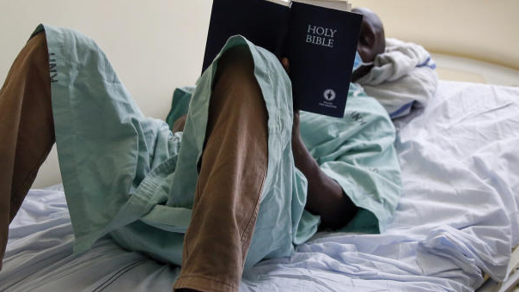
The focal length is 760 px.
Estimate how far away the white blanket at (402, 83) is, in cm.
202.3
